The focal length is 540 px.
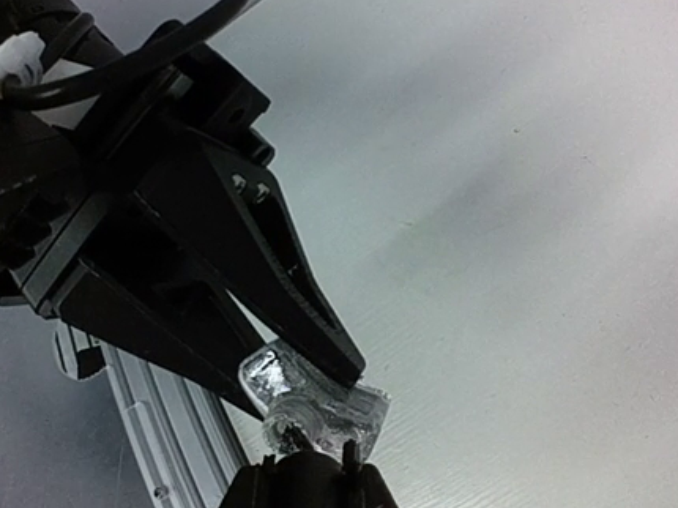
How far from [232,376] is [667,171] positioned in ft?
1.213

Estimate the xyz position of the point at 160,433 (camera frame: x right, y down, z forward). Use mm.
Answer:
(-153, 157, 438)

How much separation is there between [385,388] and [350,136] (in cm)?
22.2

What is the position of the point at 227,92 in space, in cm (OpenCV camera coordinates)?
(-3.3, -4.8, 15.6)

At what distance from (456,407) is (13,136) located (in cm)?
34.8

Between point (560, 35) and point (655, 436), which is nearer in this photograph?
point (655, 436)

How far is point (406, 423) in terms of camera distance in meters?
0.381

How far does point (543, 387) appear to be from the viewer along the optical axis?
35.5 centimetres

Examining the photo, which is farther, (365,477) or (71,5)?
(71,5)

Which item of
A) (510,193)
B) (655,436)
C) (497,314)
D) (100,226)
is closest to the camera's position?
(100,226)

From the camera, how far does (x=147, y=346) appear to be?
14.4 centimetres

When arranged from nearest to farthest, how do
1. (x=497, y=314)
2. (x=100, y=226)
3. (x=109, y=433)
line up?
(x=100, y=226), (x=497, y=314), (x=109, y=433)

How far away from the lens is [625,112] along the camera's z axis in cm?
39.1

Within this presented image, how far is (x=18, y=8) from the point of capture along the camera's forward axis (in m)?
0.138

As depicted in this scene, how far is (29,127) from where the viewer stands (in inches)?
3.54

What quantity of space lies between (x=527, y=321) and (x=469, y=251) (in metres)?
0.070

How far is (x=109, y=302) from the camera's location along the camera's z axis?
13.9cm

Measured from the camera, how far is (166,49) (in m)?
0.120

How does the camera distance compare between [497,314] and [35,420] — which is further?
[35,420]

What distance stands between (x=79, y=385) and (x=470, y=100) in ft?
1.515

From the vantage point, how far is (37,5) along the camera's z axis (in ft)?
0.479

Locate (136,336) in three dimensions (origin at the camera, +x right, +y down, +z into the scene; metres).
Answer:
(-0.056, 0.024, 0.143)

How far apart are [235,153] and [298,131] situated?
34.1 centimetres
